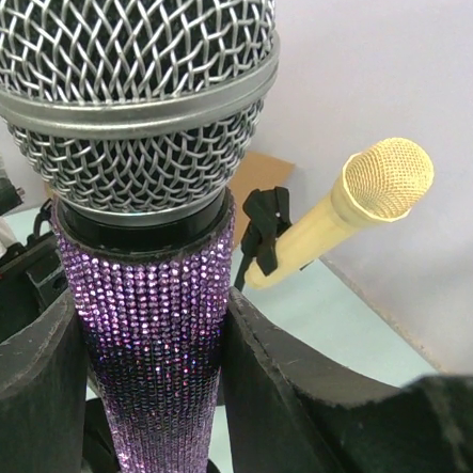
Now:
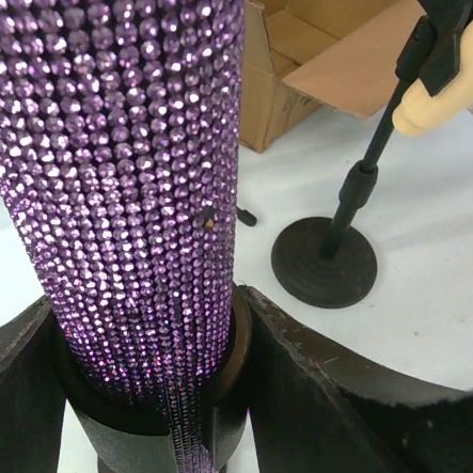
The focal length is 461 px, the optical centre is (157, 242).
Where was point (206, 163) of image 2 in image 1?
moved
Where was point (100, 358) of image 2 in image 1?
moved
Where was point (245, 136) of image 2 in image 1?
hidden
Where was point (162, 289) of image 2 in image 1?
moved
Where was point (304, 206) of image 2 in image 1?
hidden
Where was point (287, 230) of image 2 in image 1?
hidden
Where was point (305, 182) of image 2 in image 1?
hidden
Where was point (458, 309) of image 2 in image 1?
hidden
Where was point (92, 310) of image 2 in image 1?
moved
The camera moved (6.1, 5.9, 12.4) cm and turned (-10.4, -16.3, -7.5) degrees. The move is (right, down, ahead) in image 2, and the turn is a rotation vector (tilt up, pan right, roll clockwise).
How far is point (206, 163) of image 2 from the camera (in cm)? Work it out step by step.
Same point in image 1: it moved, so can't triangulate
Depth by eye ≈ 7.0 cm
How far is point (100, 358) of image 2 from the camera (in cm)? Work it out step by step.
Same point in image 1: it moved, so can't triangulate
Depth by eye ≈ 9.6 cm
